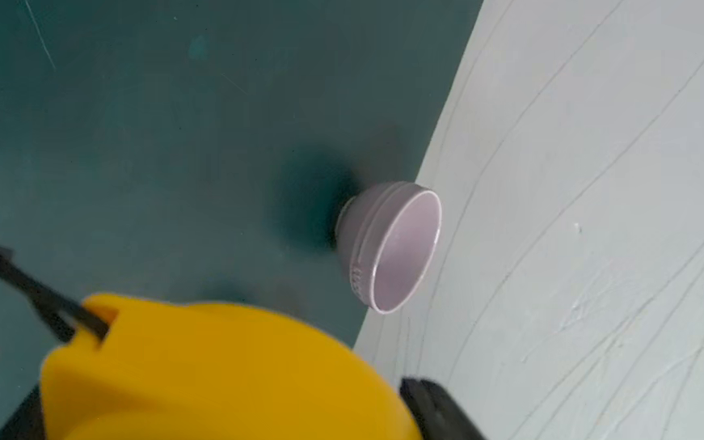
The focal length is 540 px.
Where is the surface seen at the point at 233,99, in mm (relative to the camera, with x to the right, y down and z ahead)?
(-81, -76, 355)

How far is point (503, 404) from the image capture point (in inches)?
25.03

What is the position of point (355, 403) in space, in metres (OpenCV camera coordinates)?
(-0.001, 0.022, 0.079)

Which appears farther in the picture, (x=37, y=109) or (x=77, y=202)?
(x=77, y=202)

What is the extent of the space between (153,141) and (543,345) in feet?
1.499

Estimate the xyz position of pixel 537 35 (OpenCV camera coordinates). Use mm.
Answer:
(199, -194, 628)

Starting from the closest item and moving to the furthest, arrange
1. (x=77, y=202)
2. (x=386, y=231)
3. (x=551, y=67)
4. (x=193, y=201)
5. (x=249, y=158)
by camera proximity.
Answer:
1. (x=77, y=202)
2. (x=193, y=201)
3. (x=249, y=158)
4. (x=386, y=231)
5. (x=551, y=67)

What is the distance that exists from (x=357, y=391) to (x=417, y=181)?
0.614 meters

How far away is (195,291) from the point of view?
0.398 meters

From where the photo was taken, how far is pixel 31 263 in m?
0.277

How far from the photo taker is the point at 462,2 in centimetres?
57.5

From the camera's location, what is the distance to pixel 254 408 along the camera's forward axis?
7.1 centimetres

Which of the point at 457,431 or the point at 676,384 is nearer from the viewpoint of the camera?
the point at 457,431

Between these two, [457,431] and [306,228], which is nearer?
[457,431]

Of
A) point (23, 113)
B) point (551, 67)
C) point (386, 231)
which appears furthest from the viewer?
point (551, 67)

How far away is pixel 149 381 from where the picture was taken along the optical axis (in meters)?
0.069

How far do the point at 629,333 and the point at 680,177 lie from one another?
143 millimetres

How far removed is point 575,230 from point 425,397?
0.552 meters

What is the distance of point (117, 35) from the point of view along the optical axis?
0.264m

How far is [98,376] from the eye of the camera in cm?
6.9

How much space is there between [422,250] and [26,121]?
1.272ft

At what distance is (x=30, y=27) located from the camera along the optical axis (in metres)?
0.225

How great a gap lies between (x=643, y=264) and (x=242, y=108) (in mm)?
418
